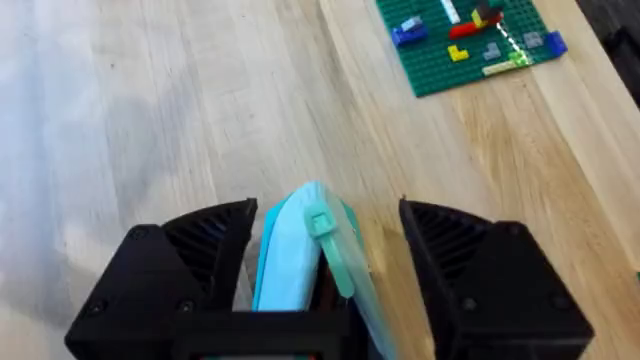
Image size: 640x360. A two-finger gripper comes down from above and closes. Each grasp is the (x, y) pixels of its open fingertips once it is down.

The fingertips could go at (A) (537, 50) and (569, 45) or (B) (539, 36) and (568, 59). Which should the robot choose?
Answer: A

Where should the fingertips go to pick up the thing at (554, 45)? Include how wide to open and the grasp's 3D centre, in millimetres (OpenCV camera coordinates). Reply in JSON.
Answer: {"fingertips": [[538, 50], [567, 42]], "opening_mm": 34, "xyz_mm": [233, -131, 373]}

